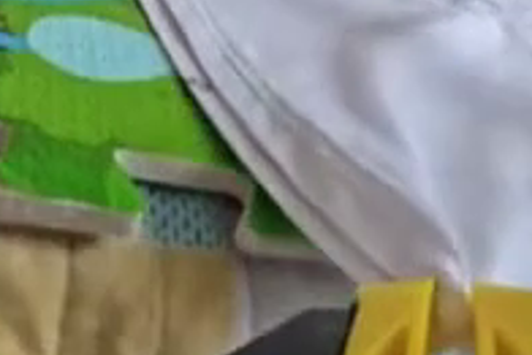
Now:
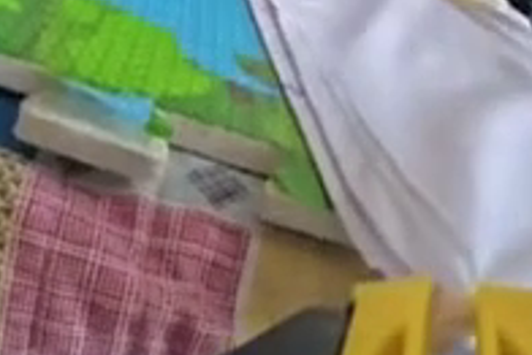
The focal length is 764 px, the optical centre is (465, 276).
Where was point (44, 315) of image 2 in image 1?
out of view
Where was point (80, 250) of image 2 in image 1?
out of view
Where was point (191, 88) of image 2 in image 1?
out of view
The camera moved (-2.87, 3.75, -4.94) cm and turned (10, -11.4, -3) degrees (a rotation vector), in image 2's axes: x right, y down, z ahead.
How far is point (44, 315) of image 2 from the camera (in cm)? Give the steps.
Same point in image 1: out of view, so can't triangulate
Estimated depth: about 25.5 cm
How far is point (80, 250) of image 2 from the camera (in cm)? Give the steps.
Same point in image 1: out of view, so can't triangulate
Estimated depth: about 25.7 cm
